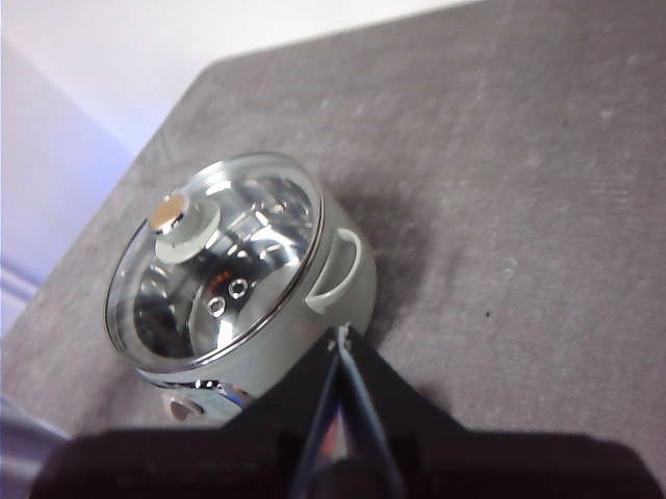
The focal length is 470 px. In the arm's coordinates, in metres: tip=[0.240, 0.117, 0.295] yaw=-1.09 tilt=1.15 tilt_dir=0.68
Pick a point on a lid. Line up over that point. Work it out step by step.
Lid: at (221, 252)
Going straight down, the gripper lands: below the picture
Error right in the picture ~ -0.232 m
Error up in the picture ~ 0.273 m
Picture right, in the arm's axes = (cos(yaw), sin(yaw)) = (cos(-1.09), sin(-1.09)) = (0.462, -0.887)
Picture up, in the arm's axes = (-sin(yaw), cos(yaw)) = (0.887, 0.462)
Move = error right * picture right + error up * picture up = -0.232 * (0.462, -0.887) + 0.273 * (0.887, 0.462) = (0.135, 0.332) m
New position = tip + move = (0.240, 0.117) + (0.135, 0.332) = (0.375, 0.449) m
Length of the move = sqrt(0.135**2 + 0.332**2) = 0.358 m
Lined up before the move (within 0.02 m)? 0.358 >= 0.02, so no
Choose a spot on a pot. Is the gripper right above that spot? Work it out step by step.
Pot: at (248, 260)
Going straight down, the gripper lands: below the picture
Error right in the picture ~ -0.217 m
Error up in the picture ~ 0.280 m
Picture right, in the arm's axes = (cos(yaw), sin(yaw)) = (cos(-1.09), sin(-1.09)) = (0.462, -0.887)
Picture up, in the arm's axes = (-sin(yaw), cos(yaw)) = (0.887, 0.462)
Move = error right * picture right + error up * picture up = -0.217 * (0.462, -0.887) + 0.280 * (0.887, 0.462) = (0.148, 0.322) m
New position = tip + move = (0.240, 0.117) + (0.148, 0.322) = (0.388, 0.439) m
Length of the move = sqrt(0.148**2 + 0.322**2) = 0.354 m
Lined up (within 0.02 m)? 0.354 >= 0.02, so no
